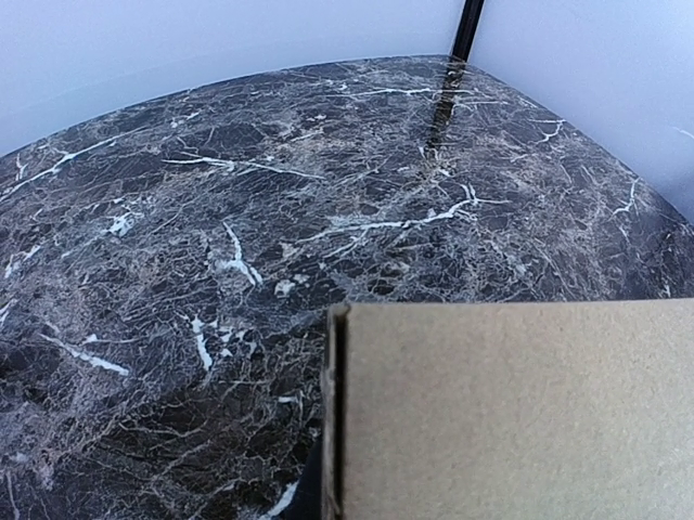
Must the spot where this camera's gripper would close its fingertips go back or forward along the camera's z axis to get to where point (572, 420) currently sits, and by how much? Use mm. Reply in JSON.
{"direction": "back", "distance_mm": 46}

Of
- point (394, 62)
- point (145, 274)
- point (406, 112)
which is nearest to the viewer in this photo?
point (145, 274)

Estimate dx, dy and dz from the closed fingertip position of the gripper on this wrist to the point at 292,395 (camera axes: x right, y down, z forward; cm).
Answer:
(-3.0, 2.6, 11.9)

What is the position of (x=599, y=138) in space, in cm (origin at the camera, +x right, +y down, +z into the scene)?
(50.9, -24.1, 57.4)

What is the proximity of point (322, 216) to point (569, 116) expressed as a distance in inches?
24.55

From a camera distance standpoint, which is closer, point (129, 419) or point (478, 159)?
point (129, 419)

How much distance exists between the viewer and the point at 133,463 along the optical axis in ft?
0.56

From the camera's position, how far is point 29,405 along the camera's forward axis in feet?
0.57

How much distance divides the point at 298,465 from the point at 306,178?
251mm

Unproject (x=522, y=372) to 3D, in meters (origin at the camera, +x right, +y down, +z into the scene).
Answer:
(0.028, 0.017, 0.051)

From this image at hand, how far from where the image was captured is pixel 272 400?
20.8cm

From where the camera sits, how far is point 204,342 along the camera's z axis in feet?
0.74

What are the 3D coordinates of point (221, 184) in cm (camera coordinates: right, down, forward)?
(-10.7, -7.1, 32.8)

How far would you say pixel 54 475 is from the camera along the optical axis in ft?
0.50

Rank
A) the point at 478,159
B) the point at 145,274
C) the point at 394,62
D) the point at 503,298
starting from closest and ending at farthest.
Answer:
the point at 145,274, the point at 503,298, the point at 478,159, the point at 394,62

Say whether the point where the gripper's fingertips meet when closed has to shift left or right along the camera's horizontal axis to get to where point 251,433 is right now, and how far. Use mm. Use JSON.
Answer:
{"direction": "left", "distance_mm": 52}

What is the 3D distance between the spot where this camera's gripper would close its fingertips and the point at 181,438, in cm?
13.9

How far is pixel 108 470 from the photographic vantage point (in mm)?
163

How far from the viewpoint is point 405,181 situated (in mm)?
360

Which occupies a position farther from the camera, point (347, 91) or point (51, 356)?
point (347, 91)

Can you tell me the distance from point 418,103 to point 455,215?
242 mm

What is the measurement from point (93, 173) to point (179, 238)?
0.15 meters

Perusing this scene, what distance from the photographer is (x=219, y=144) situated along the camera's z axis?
1.223 feet

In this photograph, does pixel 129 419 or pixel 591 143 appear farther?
pixel 591 143

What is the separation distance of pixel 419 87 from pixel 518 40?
13.25 inches

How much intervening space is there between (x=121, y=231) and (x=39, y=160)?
0.21 meters

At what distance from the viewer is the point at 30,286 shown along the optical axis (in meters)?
0.23
